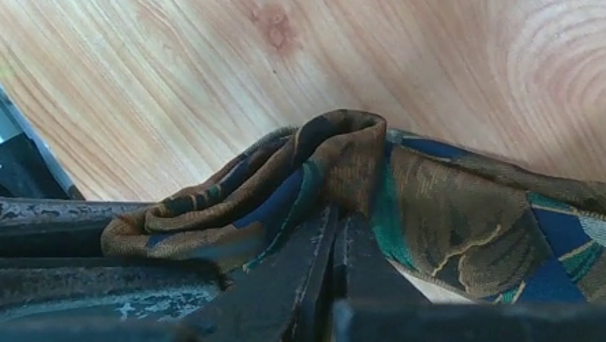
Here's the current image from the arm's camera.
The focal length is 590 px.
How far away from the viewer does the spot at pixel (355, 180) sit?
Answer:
That's 0.141 m.
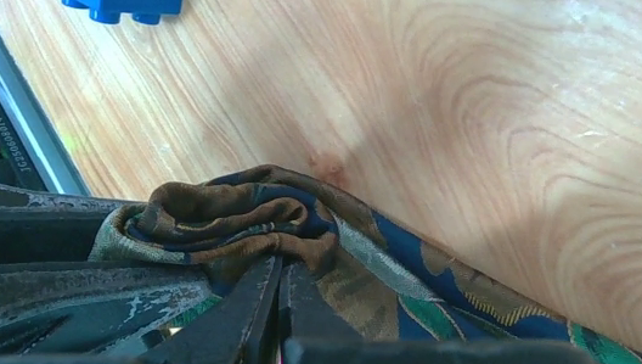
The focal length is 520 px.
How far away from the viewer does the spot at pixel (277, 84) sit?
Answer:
That's 0.162 m.
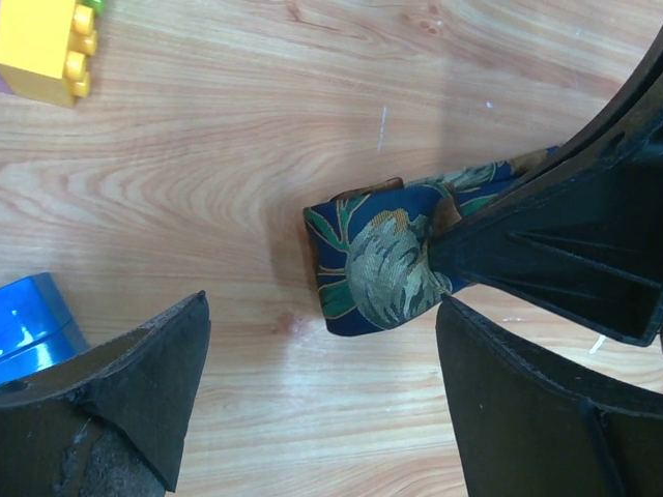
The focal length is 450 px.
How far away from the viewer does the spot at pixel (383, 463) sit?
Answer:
That's 0.220 m.
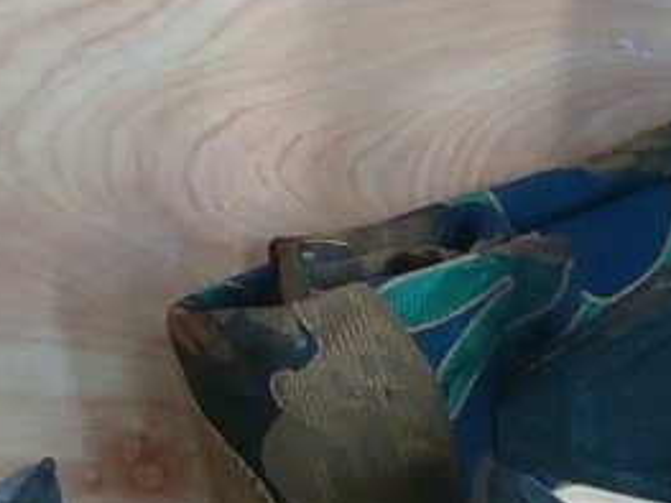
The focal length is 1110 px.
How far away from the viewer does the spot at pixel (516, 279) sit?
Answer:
That's 0.159 m.
